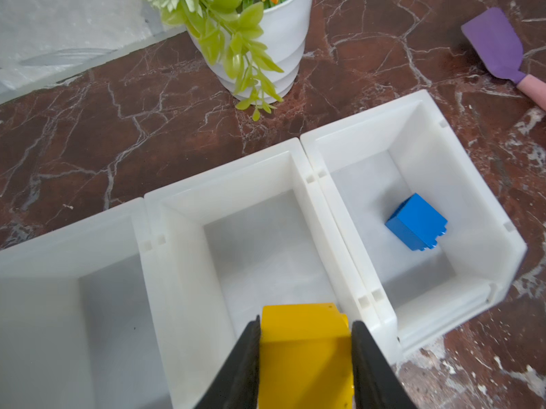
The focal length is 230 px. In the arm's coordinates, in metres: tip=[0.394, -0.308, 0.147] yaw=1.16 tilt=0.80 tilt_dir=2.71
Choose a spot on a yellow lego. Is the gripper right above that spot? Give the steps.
Yellow lego: at (304, 354)
Where the gripper would land: (305, 336)
Offset right in the image ~ -0.001 m
Offset up in the image ~ -0.006 m
Image right, in the arm's axes = (cos(yaw), sin(yaw)) = (cos(1.16), sin(1.16)) = (0.399, 0.917)
Image up, in the arm's axes = (-sin(yaw), cos(yaw)) = (-0.917, 0.399)
Move = offset right * image right + offset up * image up = -0.001 * (0.399, 0.917) + (-0.006) * (-0.917, 0.399) = (0.005, -0.003) m
Goal = tip + move = (0.394, -0.308) + (0.005, -0.003) = (0.399, -0.311) m
Length of the move = sqrt(0.005**2 + (-0.003)**2) = 0.006 m
Lined up (within 0.02 m)? 0.006 < 0.02, so yes
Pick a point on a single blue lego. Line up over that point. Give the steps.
Single blue lego: at (417, 223)
Where the gripper would land: (305, 336)
Offset right in the image ~ 0.108 m
Offset up in the image ~ 0.071 m
Image right, in the arm's axes = (cos(yaw), sin(yaw)) = (cos(1.16), sin(1.16)) = (0.399, 0.917)
Image up, in the arm's axes = (-sin(yaw), cos(yaw)) = (-0.917, 0.399)
Move = offset right * image right + offset up * image up = 0.108 * (0.399, 0.917) + 0.071 * (-0.917, 0.399) = (-0.022, 0.127) m
Goal = tip + move = (0.394, -0.308) + (-0.022, 0.127) = (0.372, -0.181) m
Length of the move = sqrt((-0.022)**2 + 0.127**2) = 0.129 m
Lined up before moving (within 0.02 m)? 0.129 >= 0.02, so no
